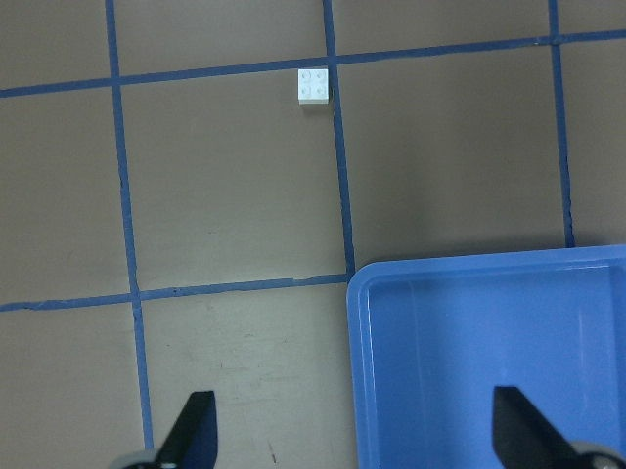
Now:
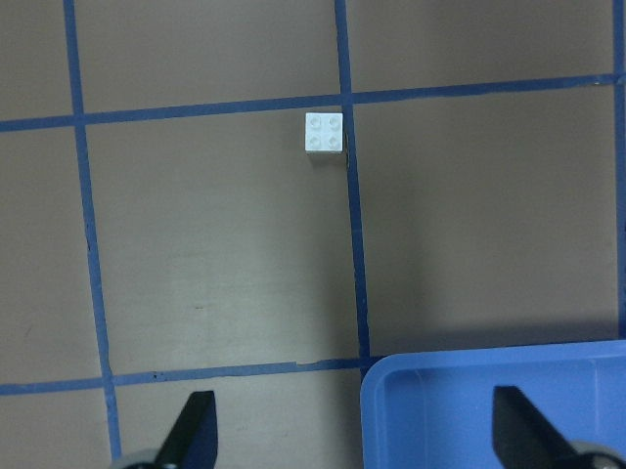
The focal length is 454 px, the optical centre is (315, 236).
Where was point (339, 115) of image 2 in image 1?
[325, 71]
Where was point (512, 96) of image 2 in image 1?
[466, 55]
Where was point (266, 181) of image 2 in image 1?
[267, 127]
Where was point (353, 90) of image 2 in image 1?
[337, 53]
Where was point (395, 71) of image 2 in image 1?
[371, 37]
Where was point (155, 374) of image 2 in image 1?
[174, 290]
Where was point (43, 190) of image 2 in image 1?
[86, 137]
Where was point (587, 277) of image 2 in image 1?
[535, 203]
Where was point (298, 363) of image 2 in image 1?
[295, 279]
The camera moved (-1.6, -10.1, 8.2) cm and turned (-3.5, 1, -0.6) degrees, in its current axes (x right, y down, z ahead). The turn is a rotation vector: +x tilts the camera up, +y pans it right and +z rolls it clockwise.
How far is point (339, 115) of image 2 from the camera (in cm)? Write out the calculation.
In image 1: (325, 71)
Lens distortion: small
With the camera's turn undone = (325, 71) rotated by (3.5, -1, 0.6) degrees = (319, 39)
Parallax in y = 39 − 115 = -76 px
Pixels from centre = 39 − 236 = -197 px
Depth = (focal length × move down − pixels from centre × move ahead) / parallax = (454 × (-10.1) − (-197) × 8.2) / (-76) = (-4585.4 − (-1615.4)) / (-76) = -2970 / (-76) = 39.1 cm
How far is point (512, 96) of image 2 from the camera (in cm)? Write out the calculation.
In image 1: (466, 55)
Lens distortion: small
With the camera's turn undone = (466, 55) rotated by (3.5, -1, 0.6) degrees = (463, 25)
Parallax in y = 25 − 96 = -71 px
Pixels from centre = 25 − 236 = -211 px
Depth = (focal length × move down − pixels from centre × move ahead) / parallax = (454 × (-10.1) − (-211) × 8.2) / (-71) = (-4585.4 − (-1730.2)) / (-71) = -2855.2 / (-71) = 40.2 cm
